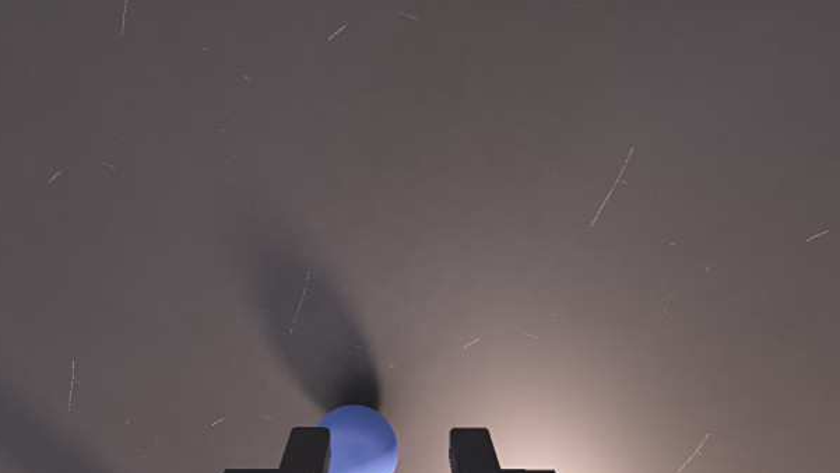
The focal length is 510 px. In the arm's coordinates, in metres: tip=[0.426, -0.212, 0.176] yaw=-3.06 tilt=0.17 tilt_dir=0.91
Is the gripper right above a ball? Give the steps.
Ball: at (359, 452)
Going straight down, the gripper lands at: (422, 253)
Error right in the picture: about -0.030 m
Error up in the picture: about -0.107 m
Picture right, in the arm's axes = (cos(yaw), sin(yaw)) = (cos(-3.06), sin(-3.06)) = (-0.997, -0.082)
Picture up, in the arm's axes = (-sin(yaw), cos(yaw)) = (0.082, -0.997)
Move = error right * picture right + error up * picture up = -0.030 * (-0.997, -0.082) + (-0.107) * (0.082, -0.997) = (0.021, 0.109) m
Goal = tip + move = (0.426, -0.212) + (0.021, 0.109) = (0.447, -0.103) m
Distance to move = sqrt(0.021^2 + 0.109^2) = 0.111 m
Lined up (within 0.02 m)? 0.111 >= 0.02, so no
